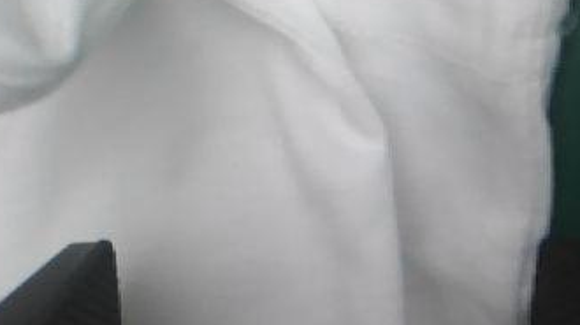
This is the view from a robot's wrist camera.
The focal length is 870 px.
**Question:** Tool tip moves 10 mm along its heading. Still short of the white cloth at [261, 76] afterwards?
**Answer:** Yes

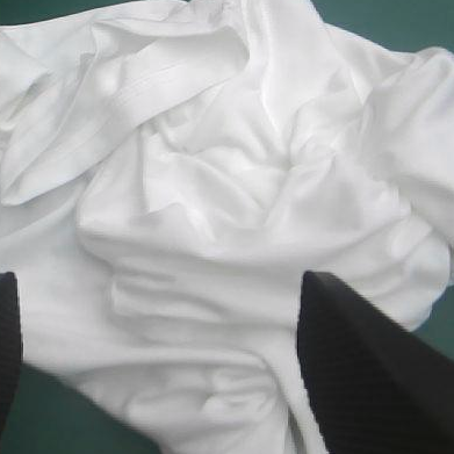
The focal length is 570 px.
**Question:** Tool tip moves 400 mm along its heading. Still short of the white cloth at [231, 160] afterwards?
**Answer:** No

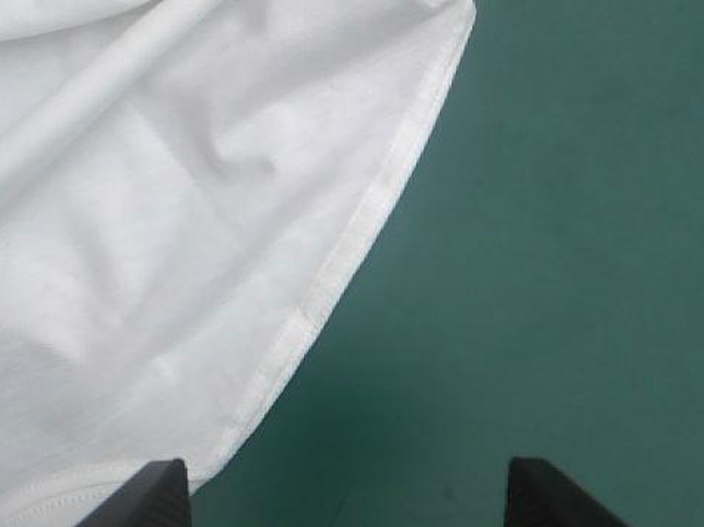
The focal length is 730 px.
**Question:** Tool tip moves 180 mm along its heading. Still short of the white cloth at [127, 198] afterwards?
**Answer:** No

